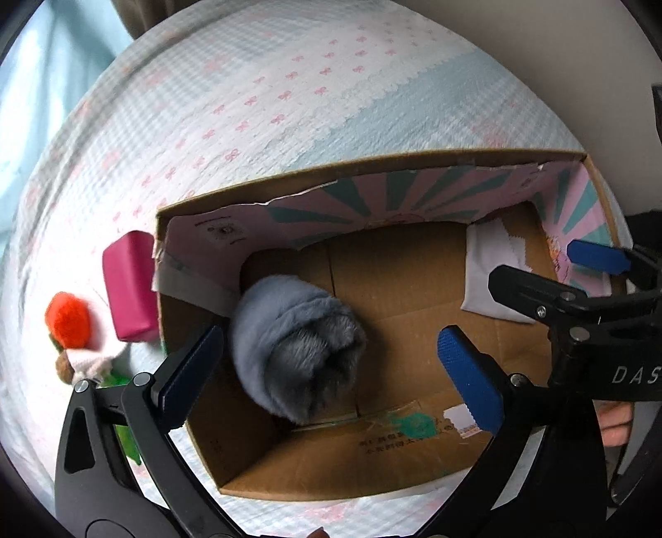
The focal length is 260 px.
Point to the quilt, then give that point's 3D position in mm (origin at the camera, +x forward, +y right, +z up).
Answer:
(269, 95), at (247, -71, 183)

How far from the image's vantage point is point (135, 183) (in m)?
0.237

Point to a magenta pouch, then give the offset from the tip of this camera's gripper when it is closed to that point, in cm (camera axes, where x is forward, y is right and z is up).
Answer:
(130, 286), offset (4.3, -17.8, 0.7)

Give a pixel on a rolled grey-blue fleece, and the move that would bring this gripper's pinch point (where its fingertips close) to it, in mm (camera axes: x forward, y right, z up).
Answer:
(296,346), offset (-2, -18, -14)

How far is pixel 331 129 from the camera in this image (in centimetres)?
23.4

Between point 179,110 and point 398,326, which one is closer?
point 398,326

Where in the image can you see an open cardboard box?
[418, 164]

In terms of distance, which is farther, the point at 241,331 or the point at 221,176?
the point at 221,176

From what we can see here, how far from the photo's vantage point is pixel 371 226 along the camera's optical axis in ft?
0.648

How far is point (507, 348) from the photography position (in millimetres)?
183

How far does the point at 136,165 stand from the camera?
9.51 inches

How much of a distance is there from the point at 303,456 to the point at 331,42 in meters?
0.449

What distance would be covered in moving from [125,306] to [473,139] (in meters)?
0.386

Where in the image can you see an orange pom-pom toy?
[68, 317]

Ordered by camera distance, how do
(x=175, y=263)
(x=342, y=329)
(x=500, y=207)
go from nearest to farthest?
(x=175, y=263), (x=342, y=329), (x=500, y=207)

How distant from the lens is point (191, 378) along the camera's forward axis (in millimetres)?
78

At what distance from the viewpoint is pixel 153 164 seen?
240mm

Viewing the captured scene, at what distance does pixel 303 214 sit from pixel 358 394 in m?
0.147

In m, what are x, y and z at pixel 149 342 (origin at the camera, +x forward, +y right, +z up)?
(0.205, -0.189, -0.091)

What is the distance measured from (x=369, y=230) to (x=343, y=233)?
2.1cm

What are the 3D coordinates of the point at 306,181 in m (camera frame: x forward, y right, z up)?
(0.124, -0.012, 0.037)

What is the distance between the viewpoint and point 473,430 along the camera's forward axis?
109mm
